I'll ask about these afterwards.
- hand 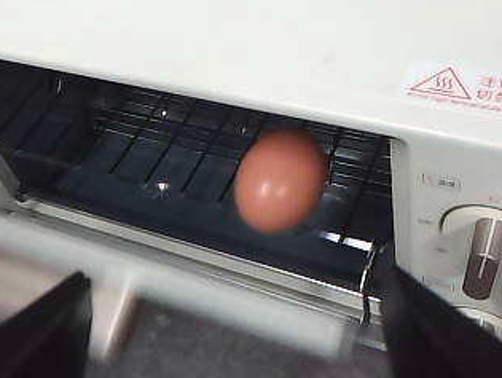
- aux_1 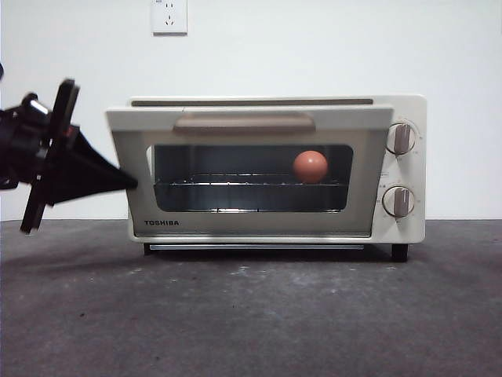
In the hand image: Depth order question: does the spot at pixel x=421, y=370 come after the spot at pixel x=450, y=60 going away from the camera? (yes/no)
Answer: no
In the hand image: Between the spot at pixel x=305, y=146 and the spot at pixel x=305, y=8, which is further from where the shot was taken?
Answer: spot at pixel x=305, y=146
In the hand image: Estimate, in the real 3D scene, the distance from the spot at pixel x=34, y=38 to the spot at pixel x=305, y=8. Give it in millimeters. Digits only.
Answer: 123
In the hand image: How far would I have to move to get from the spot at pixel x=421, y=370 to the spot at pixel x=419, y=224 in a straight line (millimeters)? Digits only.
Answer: 193
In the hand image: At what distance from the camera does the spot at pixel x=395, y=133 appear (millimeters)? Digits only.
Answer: 254
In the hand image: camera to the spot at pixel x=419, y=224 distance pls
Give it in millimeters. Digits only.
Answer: 291
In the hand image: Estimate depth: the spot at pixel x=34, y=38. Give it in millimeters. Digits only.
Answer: 319
